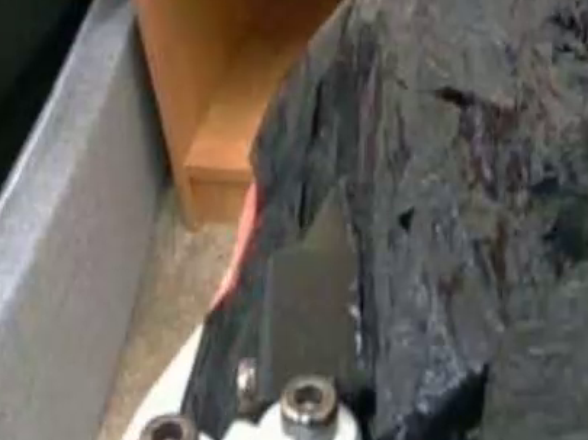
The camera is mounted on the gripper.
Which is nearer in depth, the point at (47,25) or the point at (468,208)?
point at (468,208)

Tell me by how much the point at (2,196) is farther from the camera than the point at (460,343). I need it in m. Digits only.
0.466

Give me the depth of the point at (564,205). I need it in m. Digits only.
0.102

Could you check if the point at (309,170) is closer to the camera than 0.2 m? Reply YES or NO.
YES

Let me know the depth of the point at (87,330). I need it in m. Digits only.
0.619

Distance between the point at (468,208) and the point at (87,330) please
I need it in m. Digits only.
0.559

